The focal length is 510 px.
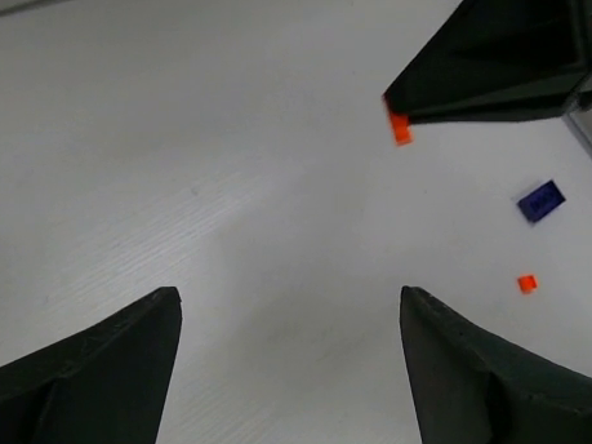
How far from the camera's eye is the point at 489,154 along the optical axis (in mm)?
590

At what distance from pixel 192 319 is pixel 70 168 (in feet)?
0.50

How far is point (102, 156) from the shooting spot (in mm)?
415

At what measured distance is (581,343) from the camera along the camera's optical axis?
0.54 metres

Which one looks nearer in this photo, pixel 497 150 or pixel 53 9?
pixel 53 9

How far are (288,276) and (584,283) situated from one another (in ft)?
1.21

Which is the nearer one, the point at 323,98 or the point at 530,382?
the point at 530,382

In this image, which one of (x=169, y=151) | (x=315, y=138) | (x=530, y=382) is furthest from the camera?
(x=315, y=138)

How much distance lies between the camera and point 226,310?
0.41 meters

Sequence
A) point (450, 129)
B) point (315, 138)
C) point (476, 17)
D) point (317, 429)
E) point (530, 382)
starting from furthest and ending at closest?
point (450, 129), point (315, 138), point (317, 429), point (476, 17), point (530, 382)

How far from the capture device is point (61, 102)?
1.376 ft

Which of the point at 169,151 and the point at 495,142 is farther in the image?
the point at 495,142

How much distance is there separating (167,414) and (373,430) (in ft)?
0.56

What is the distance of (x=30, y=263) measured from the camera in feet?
1.20

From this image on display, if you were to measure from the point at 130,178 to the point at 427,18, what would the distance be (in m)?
0.43

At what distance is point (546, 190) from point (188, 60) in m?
0.43

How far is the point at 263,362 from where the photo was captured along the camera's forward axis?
0.40 m

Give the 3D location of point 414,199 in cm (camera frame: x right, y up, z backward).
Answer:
(12.3, 2.3, -52.2)

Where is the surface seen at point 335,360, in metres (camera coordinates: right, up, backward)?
(0.034, -0.118, -0.425)

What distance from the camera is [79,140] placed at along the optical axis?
1.355ft

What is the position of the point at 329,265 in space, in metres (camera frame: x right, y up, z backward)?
(0.030, -0.039, -0.456)

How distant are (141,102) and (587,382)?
0.43m

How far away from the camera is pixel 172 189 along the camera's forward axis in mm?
427
